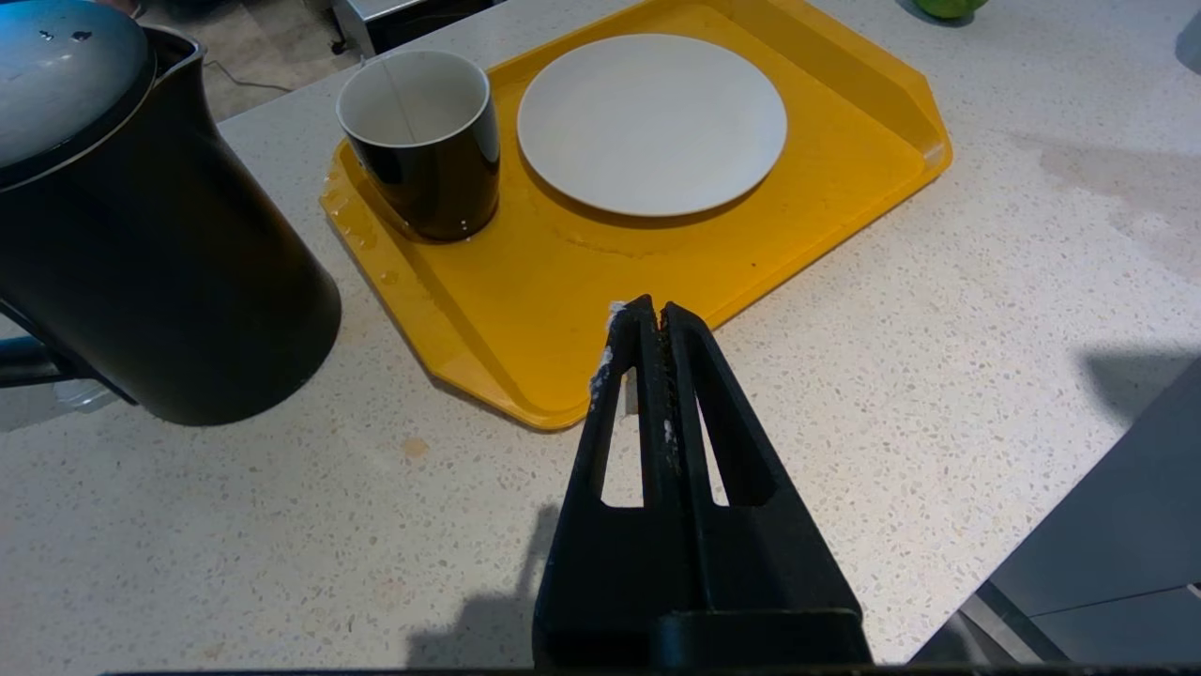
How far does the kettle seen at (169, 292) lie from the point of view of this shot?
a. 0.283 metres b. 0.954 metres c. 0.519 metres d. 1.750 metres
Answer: a
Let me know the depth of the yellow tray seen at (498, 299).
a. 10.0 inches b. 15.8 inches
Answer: b
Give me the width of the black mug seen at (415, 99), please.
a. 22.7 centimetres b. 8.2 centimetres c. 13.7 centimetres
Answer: b
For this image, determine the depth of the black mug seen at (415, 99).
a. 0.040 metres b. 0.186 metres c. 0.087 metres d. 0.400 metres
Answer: d
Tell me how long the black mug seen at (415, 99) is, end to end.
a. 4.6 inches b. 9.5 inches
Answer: a
